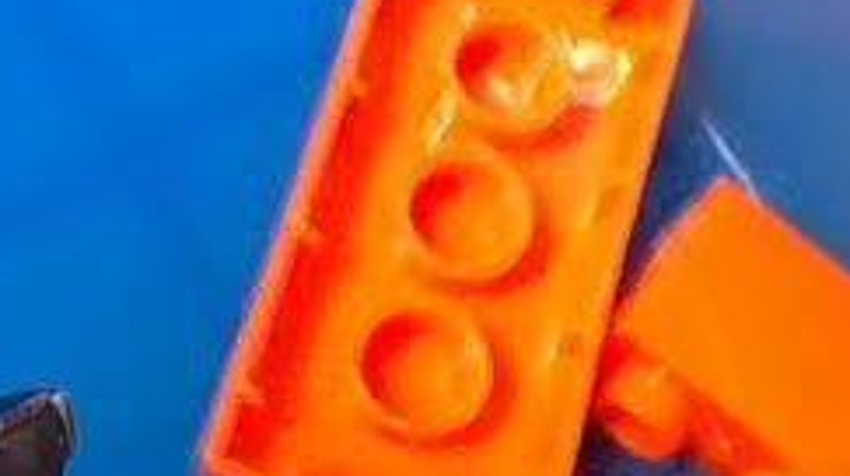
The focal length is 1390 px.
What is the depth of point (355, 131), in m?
0.127
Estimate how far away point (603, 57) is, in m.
0.132
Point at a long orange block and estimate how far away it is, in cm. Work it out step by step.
Pixel: (442, 232)
Opposite edges: (302, 178), (617, 283)
Apparent size = sqrt((617 - 302)^2 + (283 - 178)^2) = 332 px
Physical size ≈ 3.0 cm
Distance = focal length * physical size / apparent size = 1390 * 3.0 / 332 = 12.6 cm
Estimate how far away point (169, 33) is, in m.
0.137
